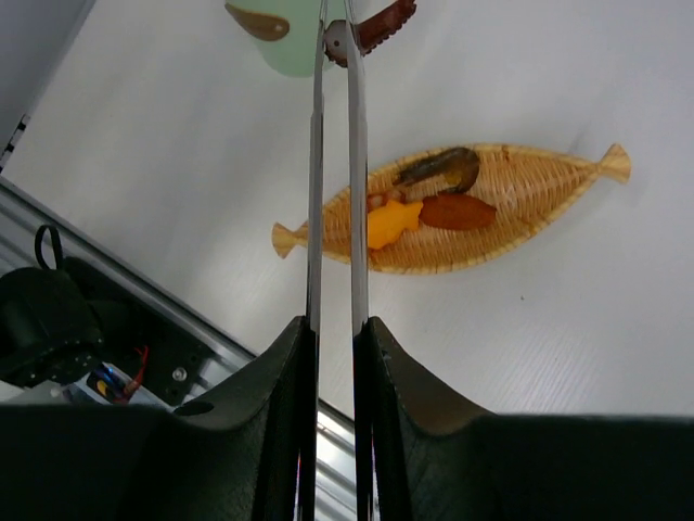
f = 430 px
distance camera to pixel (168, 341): 0.431 meters
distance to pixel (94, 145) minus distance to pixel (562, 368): 0.104 meters
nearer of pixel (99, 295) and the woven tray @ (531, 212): The woven tray @ (531, 212)
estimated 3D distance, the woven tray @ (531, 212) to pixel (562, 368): 0.139 meters
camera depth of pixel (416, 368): 0.101 meters
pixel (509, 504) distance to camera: 0.033 meters
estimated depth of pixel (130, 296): 0.446 meters
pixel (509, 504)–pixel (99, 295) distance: 0.504 meters
